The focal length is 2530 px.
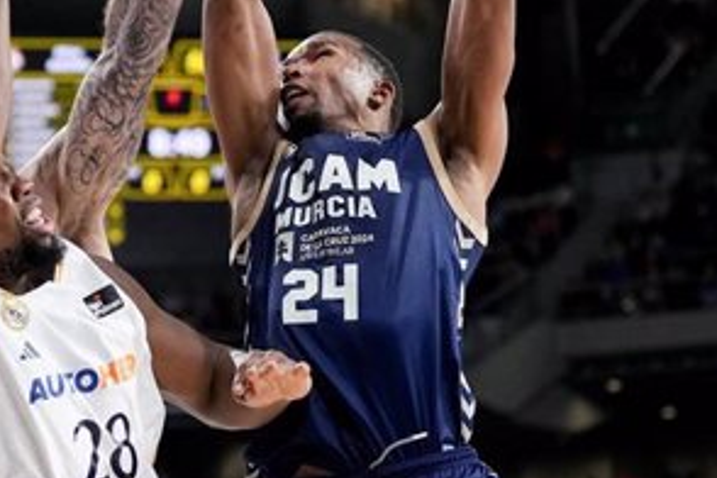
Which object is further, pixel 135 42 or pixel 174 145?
pixel 174 145

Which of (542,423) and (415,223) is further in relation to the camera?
(542,423)

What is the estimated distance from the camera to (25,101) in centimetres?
2259

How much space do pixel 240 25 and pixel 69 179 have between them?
56 cm

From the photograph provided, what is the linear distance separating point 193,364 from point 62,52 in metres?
17.9

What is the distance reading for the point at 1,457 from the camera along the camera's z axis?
198 inches

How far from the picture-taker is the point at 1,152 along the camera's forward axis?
16.2 feet

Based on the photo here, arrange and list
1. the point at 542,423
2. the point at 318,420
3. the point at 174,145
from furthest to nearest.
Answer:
1. the point at 542,423
2. the point at 174,145
3. the point at 318,420

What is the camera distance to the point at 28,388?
5.05 metres

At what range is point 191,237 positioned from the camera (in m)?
31.3

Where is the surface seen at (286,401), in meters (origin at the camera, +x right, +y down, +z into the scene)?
(-0.15, 0.33, 5.20)

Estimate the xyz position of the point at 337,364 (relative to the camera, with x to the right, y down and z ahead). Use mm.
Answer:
(-45, 275, 5535)

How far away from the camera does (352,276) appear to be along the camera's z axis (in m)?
5.59

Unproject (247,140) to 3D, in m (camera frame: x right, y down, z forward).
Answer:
(-0.26, -0.24, 6.02)

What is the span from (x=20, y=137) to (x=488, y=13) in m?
17.1

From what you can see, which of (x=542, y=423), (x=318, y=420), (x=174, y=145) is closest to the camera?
(x=318, y=420)

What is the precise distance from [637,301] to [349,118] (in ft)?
83.0

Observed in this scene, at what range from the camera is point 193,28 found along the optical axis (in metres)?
27.5

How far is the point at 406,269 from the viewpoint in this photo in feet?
18.4

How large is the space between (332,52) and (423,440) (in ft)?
3.47

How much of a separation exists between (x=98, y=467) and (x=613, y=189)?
2856 centimetres

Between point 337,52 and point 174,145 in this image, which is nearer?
point 337,52

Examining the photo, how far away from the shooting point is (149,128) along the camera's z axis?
23738 mm
